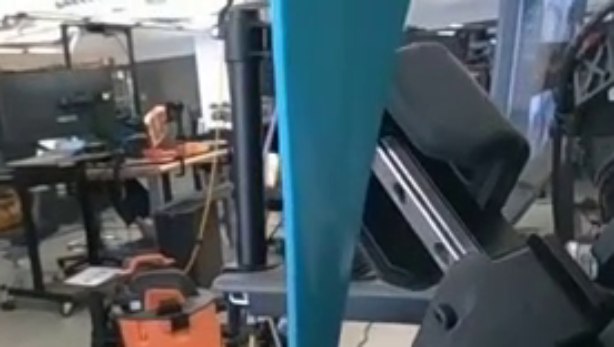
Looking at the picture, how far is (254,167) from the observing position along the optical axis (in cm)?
112.6

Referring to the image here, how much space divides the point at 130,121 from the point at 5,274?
154.3cm

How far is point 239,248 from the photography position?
1.15 m

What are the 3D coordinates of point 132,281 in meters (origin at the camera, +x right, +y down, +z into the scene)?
(-0.712, 0.437, 2.858)

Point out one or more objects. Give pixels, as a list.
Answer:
- teal-handled spoon [345, 96]

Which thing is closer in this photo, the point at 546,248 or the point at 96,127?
the point at 546,248

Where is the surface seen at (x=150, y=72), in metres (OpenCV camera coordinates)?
(-1.147, -0.728, 5.267)

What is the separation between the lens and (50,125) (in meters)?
4.47

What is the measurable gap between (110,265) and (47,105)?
1082mm

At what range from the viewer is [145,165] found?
4536 mm

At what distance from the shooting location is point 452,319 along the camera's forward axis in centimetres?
15.8

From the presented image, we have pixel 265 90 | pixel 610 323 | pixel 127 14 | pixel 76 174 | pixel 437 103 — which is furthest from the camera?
pixel 127 14

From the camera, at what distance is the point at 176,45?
5416 millimetres

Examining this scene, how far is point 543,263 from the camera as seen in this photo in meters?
0.15

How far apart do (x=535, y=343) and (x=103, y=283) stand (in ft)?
13.78

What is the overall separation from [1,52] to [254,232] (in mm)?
4683

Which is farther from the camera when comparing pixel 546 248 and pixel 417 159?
pixel 417 159

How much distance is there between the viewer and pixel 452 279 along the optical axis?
0.16 meters
